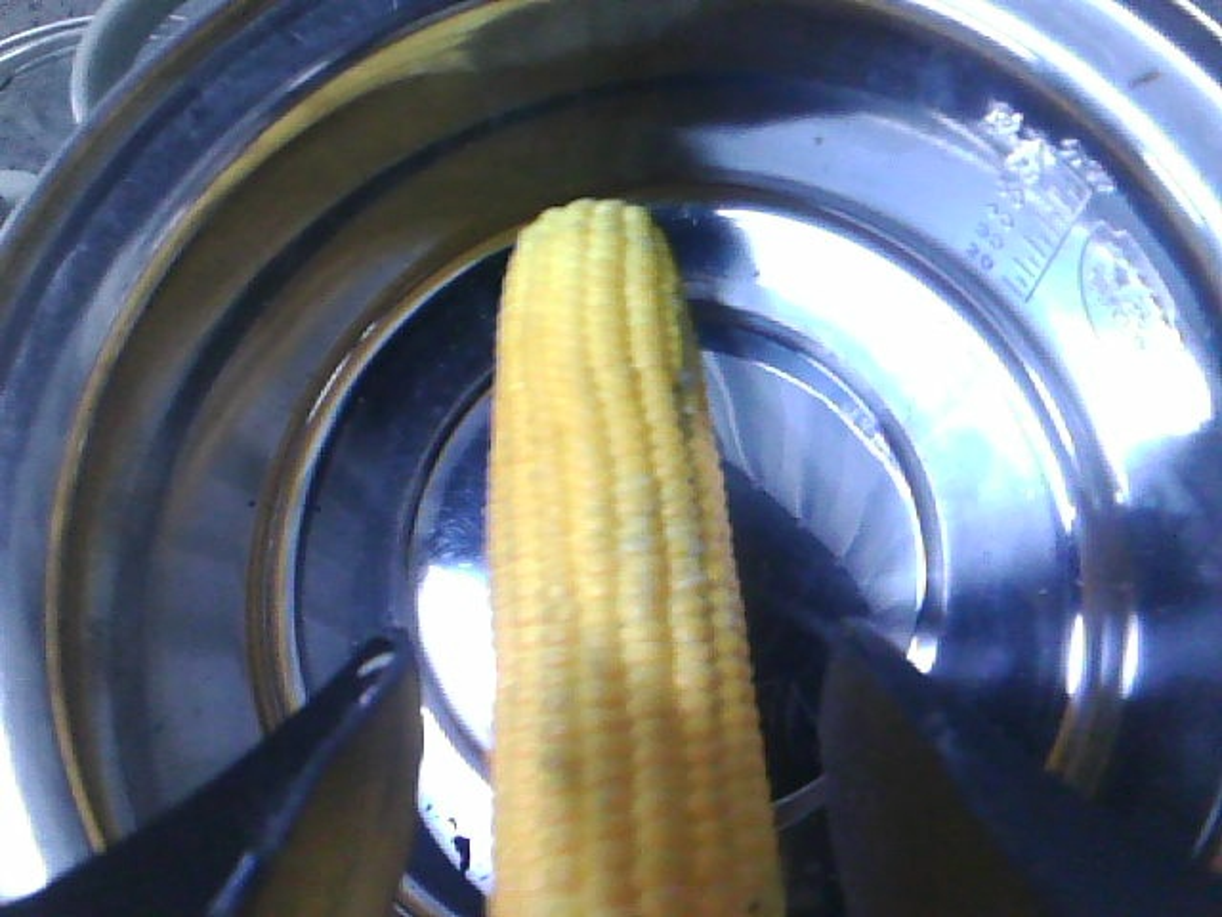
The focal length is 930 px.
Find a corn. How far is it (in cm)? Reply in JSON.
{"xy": [631, 782], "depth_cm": 13.1}
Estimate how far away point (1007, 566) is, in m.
0.207
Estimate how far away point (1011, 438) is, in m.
0.207
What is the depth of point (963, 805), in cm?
7.6
